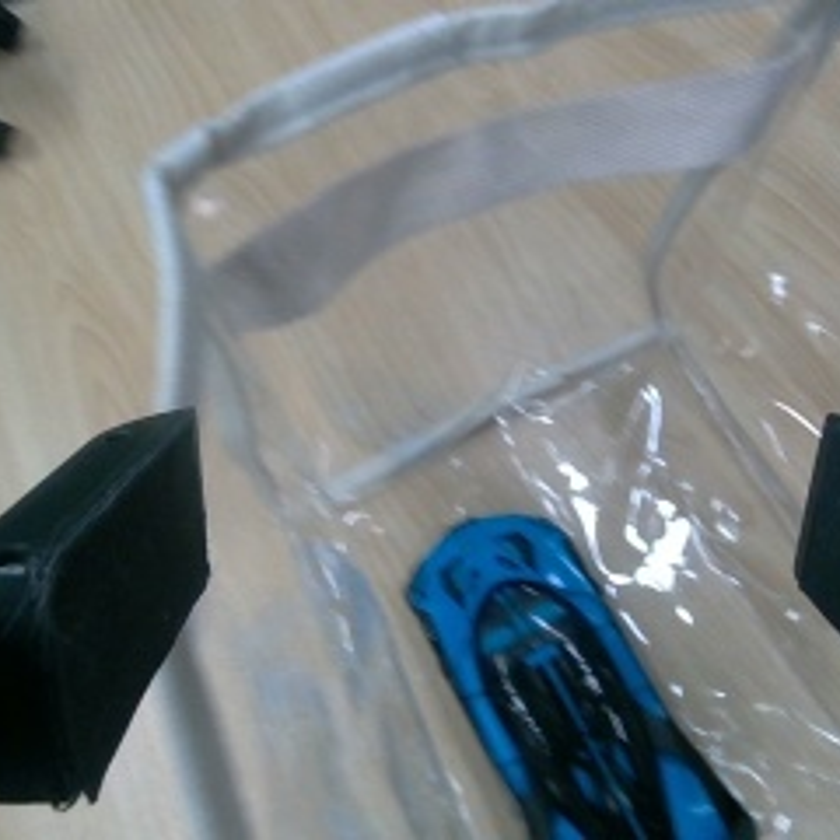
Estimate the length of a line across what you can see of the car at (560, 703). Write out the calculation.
True size ≈ 6.2 cm
Edges: (487, 750), (635, 656)
Size in the image = √((635 - 487)² + (750 - 656)²) = 175 px
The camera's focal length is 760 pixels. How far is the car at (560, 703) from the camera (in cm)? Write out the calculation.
Distance = focal length × true size / size in the image = 760 × 6.2 / 175 = 26.9 cm
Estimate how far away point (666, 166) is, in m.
0.221
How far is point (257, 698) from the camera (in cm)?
29.9
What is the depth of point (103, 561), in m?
0.071
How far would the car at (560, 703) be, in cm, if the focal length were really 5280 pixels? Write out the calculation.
Distance = focal length × true size / size in the image = 5280 × 6.2 / 175 = 187.1 cm
